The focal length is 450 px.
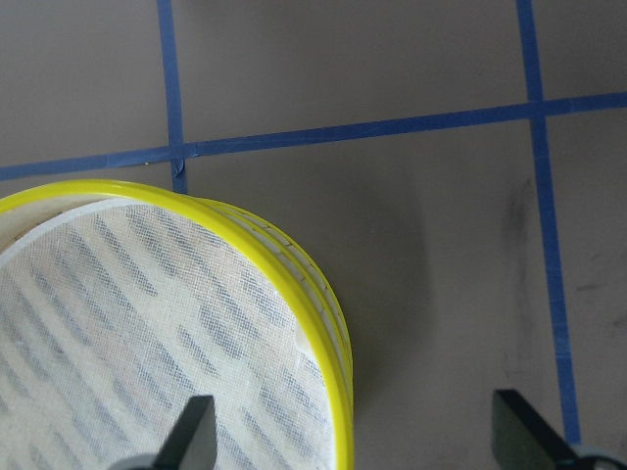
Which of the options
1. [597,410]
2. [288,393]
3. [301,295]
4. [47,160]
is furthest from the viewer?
[47,160]

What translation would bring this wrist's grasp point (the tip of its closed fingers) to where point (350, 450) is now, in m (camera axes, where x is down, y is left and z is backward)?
(0.027, -0.001, -0.020)

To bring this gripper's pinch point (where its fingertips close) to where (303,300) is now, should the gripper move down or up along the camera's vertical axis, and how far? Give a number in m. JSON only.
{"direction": "up", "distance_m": 0.033}

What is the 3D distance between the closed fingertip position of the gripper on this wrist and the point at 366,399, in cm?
15.0

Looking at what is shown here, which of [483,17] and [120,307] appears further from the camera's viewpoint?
[483,17]

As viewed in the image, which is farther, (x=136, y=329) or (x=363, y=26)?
(x=363, y=26)

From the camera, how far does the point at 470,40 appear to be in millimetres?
297

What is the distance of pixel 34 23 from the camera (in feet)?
1.043

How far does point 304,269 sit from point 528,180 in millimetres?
164

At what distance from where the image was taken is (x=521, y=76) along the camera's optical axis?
0.294 meters

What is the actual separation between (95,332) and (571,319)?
282 millimetres

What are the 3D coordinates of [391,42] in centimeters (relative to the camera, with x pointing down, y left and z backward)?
(-12.6, -4.8, -30.0)

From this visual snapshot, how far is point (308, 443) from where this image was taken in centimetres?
21.3

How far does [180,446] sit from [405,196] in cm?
22.1

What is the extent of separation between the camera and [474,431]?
294 millimetres

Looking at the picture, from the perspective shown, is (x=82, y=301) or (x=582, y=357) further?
(x=582, y=357)

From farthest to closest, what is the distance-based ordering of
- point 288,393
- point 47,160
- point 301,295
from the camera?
point 47,160 → point 288,393 → point 301,295

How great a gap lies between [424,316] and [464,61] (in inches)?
6.69

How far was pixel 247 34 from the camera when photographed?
30.7cm

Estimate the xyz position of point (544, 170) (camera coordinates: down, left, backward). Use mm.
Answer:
(-40, -146, -293)

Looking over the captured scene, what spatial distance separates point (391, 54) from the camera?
0.985ft

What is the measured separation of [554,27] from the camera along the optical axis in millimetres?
293

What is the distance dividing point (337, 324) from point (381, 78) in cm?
16.5

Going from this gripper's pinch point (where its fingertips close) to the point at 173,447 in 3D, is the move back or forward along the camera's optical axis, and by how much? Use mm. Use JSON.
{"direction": "back", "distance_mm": 47}

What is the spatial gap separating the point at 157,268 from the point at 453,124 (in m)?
0.204

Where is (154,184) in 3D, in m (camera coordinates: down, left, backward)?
(-0.033, 0.113, -0.311)

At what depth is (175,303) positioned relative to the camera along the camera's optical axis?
221 mm
